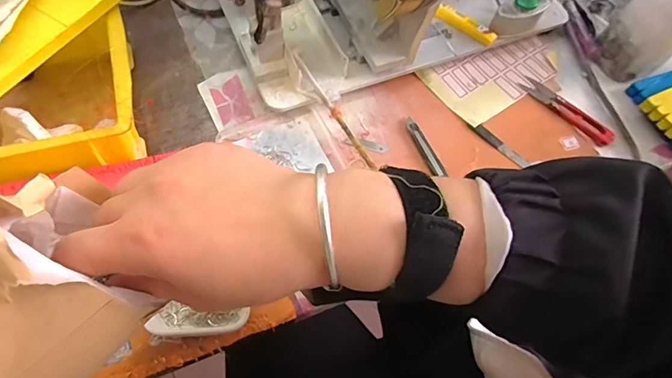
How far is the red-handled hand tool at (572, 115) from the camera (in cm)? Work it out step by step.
Edges: (524, 78), (611, 143)
True size across the view ~ 11.0 cm
Apparent size = sqrt((611 - 524)**2 + (143 - 78)**2) = 109 px
Focal length ~ 440 px
Depth = focal length * true size / apparent size = 440 * 11.0 / 109 = 44.4 cm
